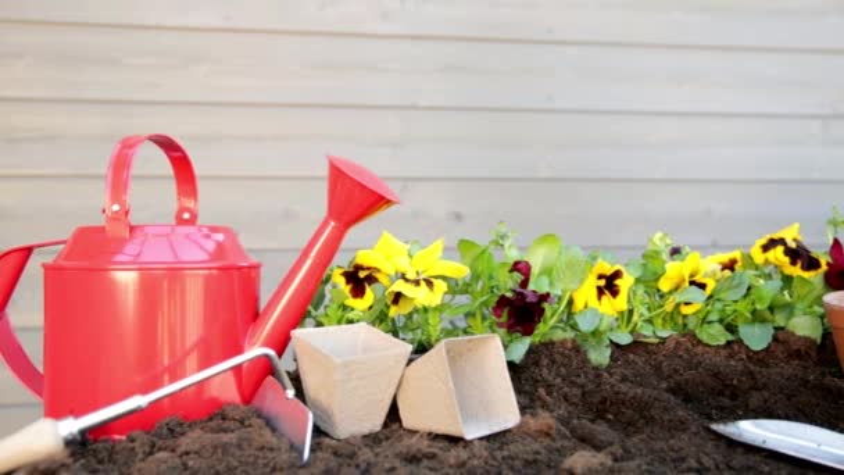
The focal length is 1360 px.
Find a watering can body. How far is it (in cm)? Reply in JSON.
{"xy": [146, 320], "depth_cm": 118.4}
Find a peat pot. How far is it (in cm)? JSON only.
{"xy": [460, 389], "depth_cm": 127.1}
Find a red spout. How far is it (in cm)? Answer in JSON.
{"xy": [315, 260], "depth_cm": 126.1}
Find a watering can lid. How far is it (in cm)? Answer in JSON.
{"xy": [153, 247], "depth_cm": 119.9}
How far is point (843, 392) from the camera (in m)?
1.389
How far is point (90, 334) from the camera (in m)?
1.186
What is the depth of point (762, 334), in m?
1.476
